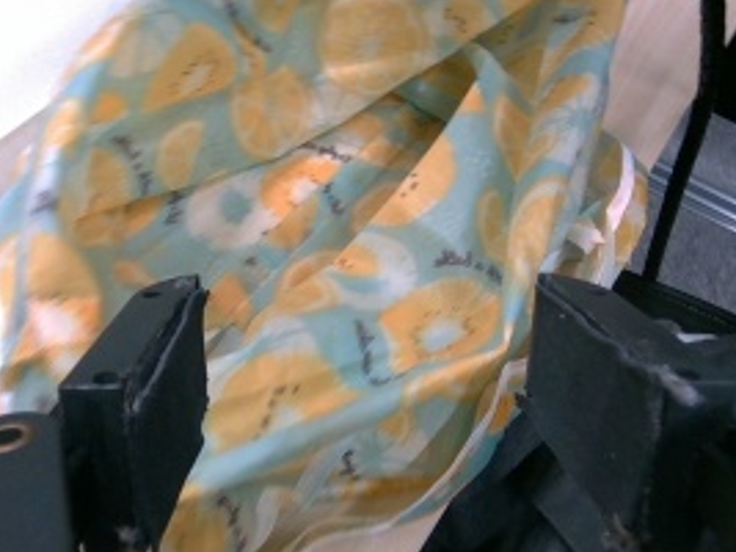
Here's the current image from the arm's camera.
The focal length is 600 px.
Q: Kindly provide the distance between the surface at 202,536 and the surface at 158,321. Tell me briefly.
A: Best guess: 11.4cm.
Q: Which is farther from the spot the photo was taken from, the surface at 277,158 or the surface at 144,89? Tell me briefly.
A: Probably the surface at 277,158.
Q: Which is the closer of the two, the surface at 125,542 or the surface at 202,536? Tell me briefly.
A: The surface at 125,542, I think.
Q: distance camera the surface at 122,161
Tell me briefly.
A: Looks like 22.2cm.
Q: Distance of the surface at 144,89 relative to the surface at 180,128? Answer in a sentence.
A: They're about 2.2cm apart.
Q: what is distance of the surface at 158,321 to the camera
Answer in a sentence.
A: It's about 9.0cm away.
Q: What's the range from the camera to the surface at 180,128? Tell me briefly.
A: Roughly 24.2cm.
